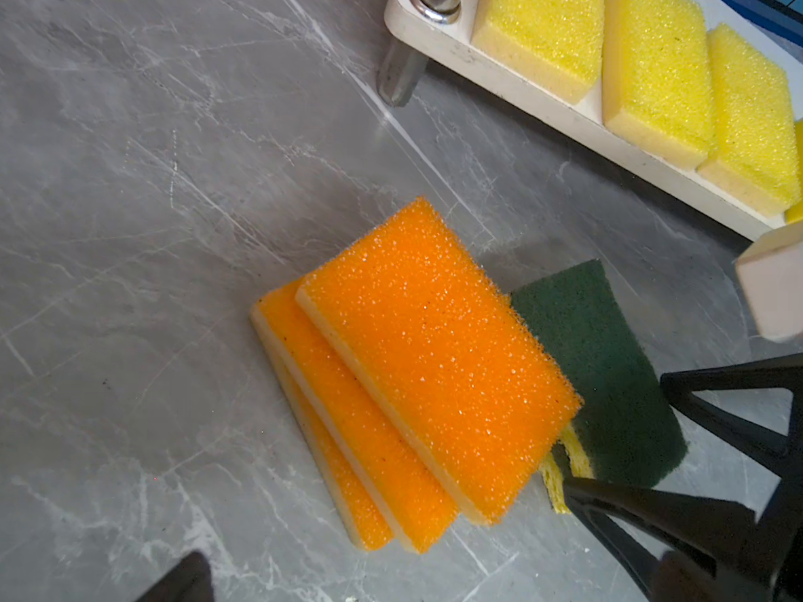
Reading the photo right to left like a line of Arabic text, do you come to the green-topped sponge seen at x=621, y=441 after or before the photo's centre? Before.
If this image were rotated 180 degrees, which side of the green-topped sponge seen at x=621, y=441 would the gripper be on, left or right? Right.
If the yellow sponge seen at x=539, y=20 slid straight away from the gripper, which way would it move across this image, left or right? Right.
If the camera panned right, would the yellow sponge seen at x=539, y=20's distance from the centre of the view grow? No.
If this image loads line by line from the top down, which of the green-topped sponge seen at x=621, y=441 or the yellow sponge seen at x=539, y=20 appears on screen first? The yellow sponge.
